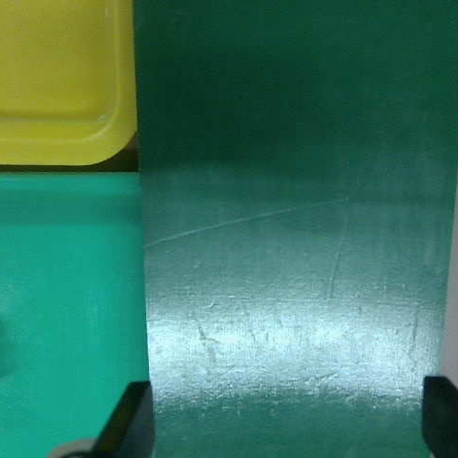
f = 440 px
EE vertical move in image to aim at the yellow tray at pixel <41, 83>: up
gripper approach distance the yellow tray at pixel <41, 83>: 4.5 inches
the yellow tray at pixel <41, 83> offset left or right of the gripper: 5.3 inches left
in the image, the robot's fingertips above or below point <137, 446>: above
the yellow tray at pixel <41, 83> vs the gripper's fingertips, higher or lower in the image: higher
